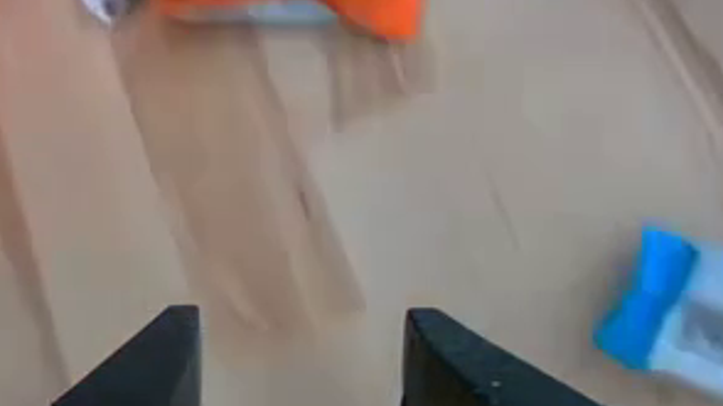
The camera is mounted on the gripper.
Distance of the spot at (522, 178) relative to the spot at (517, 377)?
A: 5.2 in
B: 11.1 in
A
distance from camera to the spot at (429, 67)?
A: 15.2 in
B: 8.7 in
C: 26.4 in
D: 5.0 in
B
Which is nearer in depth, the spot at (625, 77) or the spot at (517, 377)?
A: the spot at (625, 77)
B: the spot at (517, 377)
B
